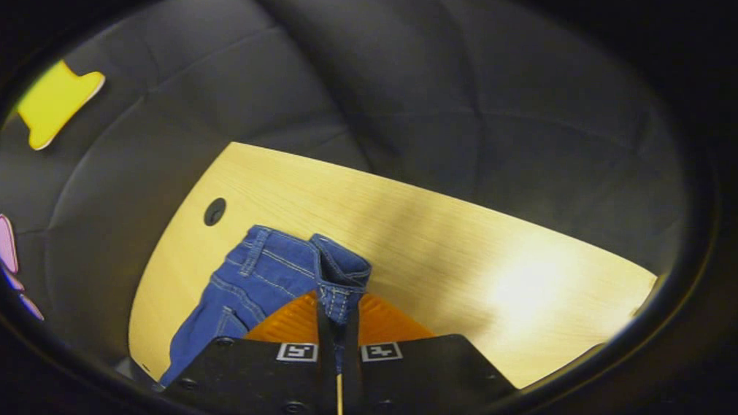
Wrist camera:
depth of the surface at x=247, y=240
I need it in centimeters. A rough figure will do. Approximately 21cm.
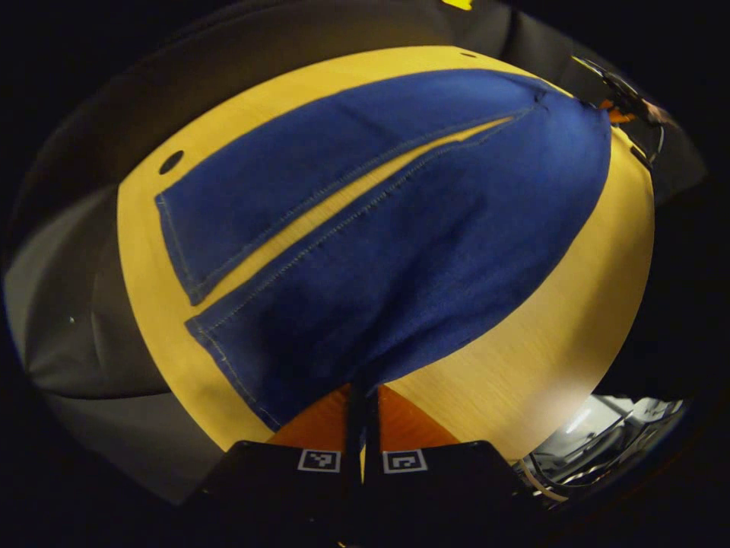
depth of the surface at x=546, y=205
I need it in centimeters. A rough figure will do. Approximately 17cm.
